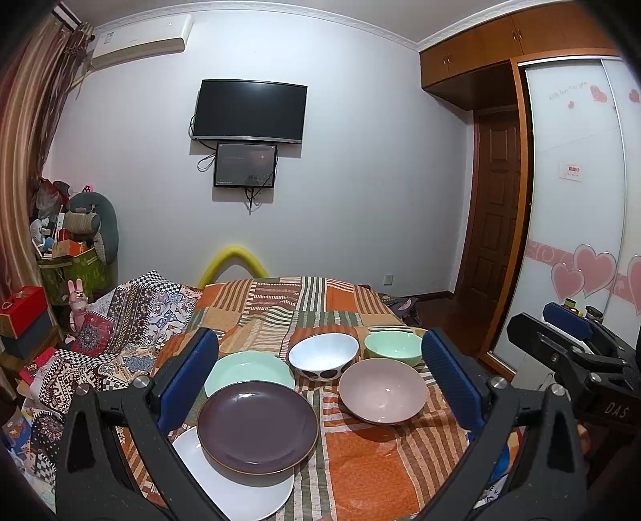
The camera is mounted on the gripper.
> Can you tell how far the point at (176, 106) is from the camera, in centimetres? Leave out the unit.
121.1
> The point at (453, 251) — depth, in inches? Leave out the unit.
90.7
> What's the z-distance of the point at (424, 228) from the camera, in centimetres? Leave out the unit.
208.9
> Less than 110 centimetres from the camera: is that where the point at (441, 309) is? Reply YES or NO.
NO.
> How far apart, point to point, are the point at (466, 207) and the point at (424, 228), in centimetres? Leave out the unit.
57.7
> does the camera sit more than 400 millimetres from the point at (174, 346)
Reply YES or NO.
YES.
